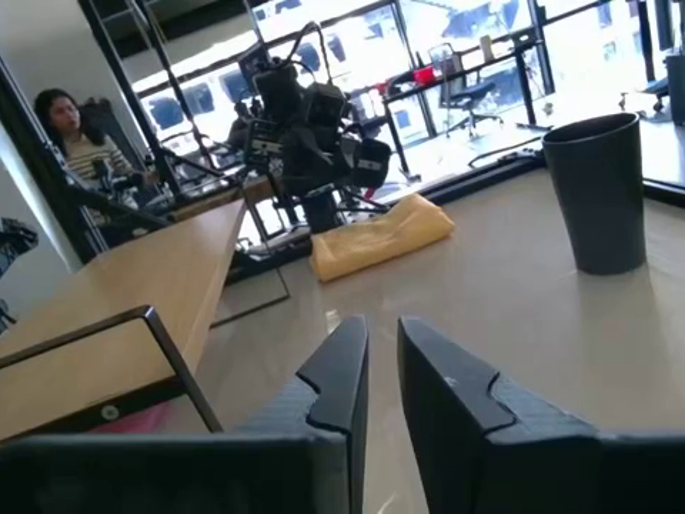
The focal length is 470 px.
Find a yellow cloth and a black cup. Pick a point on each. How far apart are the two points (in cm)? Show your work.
Yellow cloth: at (361, 243), depth ≈ 65.4 cm
Black cup: at (594, 156), depth ≈ 37.3 cm
Offset in the image plane ≈ 19.0 cm
Depth offset = 65.4 - 37.3 = 28.1 cm
Distance = sqrt(offset in the image plane^2 + depth offset^2) = sqrt(19.0^2 + 28.1^2) = 33.9 cm
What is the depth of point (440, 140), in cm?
415.2
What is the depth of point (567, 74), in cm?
402.0
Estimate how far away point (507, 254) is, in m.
0.525
